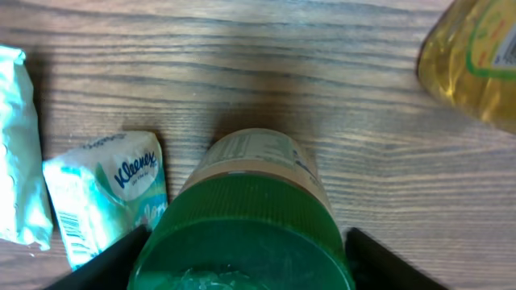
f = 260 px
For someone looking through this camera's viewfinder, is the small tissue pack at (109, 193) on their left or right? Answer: Left
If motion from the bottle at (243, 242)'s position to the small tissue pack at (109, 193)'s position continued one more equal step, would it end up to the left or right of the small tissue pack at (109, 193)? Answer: Left
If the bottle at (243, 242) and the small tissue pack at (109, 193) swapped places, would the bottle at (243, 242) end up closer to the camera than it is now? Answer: No
